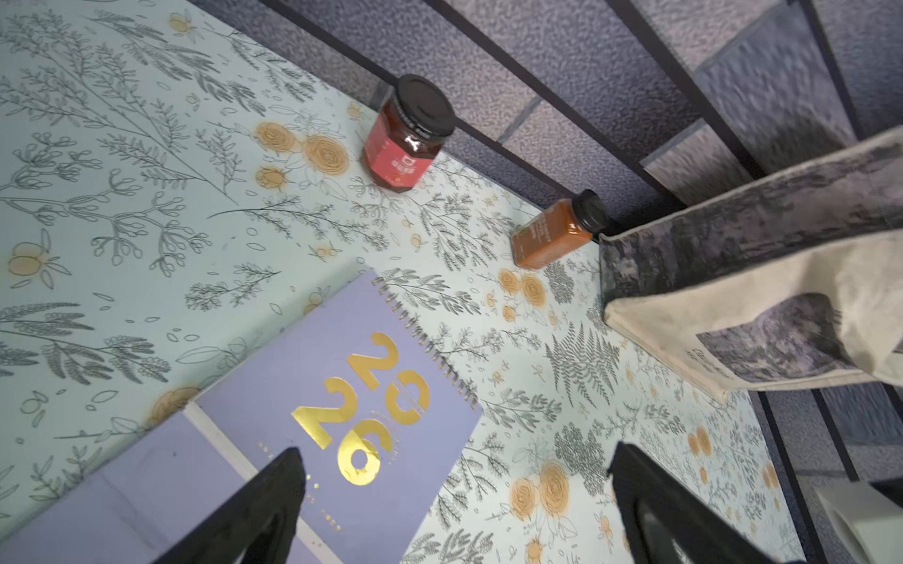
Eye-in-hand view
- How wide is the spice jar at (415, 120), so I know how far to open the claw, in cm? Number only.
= 5.6
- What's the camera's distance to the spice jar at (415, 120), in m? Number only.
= 0.245
